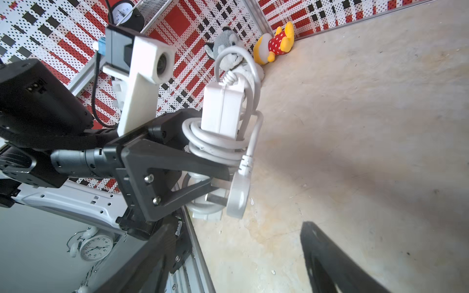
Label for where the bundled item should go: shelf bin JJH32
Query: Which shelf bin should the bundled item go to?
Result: It should go to shelf bin JJH32.
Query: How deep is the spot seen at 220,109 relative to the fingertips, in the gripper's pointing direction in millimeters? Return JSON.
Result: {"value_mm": 64}
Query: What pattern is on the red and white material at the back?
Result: Checked
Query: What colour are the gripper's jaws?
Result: Black
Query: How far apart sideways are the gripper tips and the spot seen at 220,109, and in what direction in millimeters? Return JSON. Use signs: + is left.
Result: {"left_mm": 13}
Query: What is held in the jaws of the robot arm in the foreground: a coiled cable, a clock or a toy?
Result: Cable
